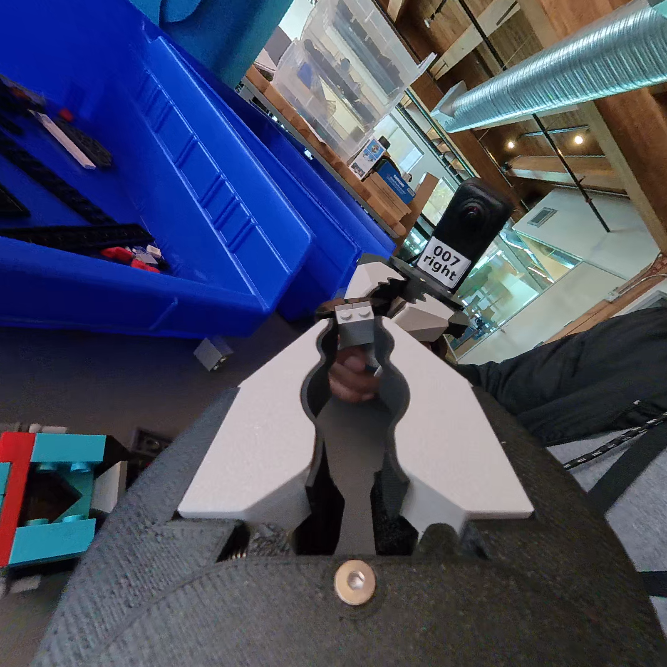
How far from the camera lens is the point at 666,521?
205mm

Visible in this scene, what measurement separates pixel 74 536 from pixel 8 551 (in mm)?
12

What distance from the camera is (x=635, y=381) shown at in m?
0.291

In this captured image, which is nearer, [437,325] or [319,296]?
[437,325]

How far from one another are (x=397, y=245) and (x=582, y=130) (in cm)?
404.2

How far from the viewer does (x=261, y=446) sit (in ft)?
0.251

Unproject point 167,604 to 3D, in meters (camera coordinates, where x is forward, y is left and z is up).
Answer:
(0.047, 0.024, -0.039)

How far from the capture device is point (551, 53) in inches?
102.67

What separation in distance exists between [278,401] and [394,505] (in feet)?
0.129

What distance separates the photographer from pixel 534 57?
2.914 meters

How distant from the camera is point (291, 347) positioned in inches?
4.43

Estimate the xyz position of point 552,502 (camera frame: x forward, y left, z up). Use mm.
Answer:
(60, -43, -33)

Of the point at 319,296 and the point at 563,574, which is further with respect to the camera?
the point at 319,296

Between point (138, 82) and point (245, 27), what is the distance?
0.566 ft

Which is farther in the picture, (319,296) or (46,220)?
(319,296)

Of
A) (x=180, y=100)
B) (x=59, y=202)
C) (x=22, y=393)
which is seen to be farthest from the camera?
(x=180, y=100)

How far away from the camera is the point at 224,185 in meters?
0.245

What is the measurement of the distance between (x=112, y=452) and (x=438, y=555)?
0.335 feet

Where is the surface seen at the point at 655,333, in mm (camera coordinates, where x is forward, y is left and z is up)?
(307, -315, -2)

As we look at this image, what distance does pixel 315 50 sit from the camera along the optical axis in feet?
4.474

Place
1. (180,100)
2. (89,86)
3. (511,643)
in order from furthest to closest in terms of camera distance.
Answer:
1. (89,86)
2. (180,100)
3. (511,643)

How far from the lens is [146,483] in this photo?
7.0 centimetres

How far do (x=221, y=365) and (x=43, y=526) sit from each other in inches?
5.75
